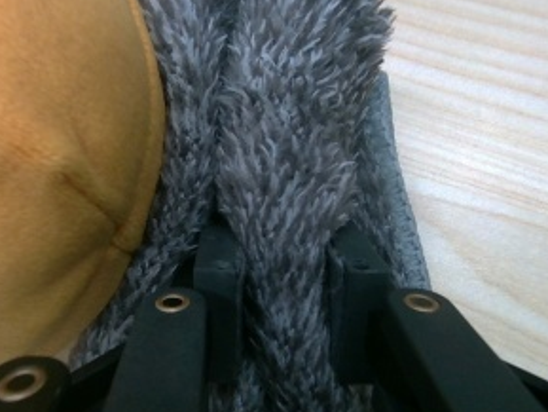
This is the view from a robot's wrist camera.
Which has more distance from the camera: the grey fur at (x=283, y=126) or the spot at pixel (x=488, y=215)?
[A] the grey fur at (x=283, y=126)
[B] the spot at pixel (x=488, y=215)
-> B
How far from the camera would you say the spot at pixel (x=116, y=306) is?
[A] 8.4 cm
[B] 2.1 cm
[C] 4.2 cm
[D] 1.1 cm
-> A
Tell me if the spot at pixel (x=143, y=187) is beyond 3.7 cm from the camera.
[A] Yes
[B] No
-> A
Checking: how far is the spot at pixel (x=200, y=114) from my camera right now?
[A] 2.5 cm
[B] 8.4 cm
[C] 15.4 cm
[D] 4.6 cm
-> B
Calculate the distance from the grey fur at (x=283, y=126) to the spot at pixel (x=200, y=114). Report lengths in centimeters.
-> 1.7 cm
